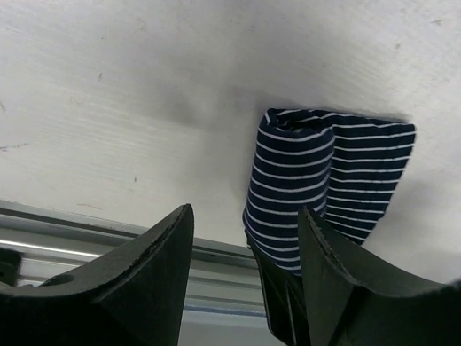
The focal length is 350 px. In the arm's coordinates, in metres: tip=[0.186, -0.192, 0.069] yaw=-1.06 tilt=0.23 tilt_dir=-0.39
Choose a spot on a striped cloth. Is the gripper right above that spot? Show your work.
Striped cloth: at (338, 171)
Spot straight below the gripper: (232, 133)
Offset right in the picture ≈ 0.062 m
Offset up in the picture ≈ -0.031 m
Picture right, in the arm's axes = (cos(yaw), sin(yaw)) = (cos(-1.06), sin(-1.06)) = (0.489, -0.872)
Picture up, in the arm's axes = (-sin(yaw), cos(yaw)) = (0.872, 0.489)
Move = offset right · picture right + offset up · picture up = 0.062 · (0.489, -0.872) + (-0.031) · (0.872, 0.489) = (0.003, -0.069) m
Target = tip + move = (0.186, -0.192) + (0.003, -0.069) = (0.189, -0.261) m
Length of the move = √(0.003² + (-0.069)²) = 0.069 m
Lined up (within 0.02 m)? 0.069 ≥ 0.02, so no
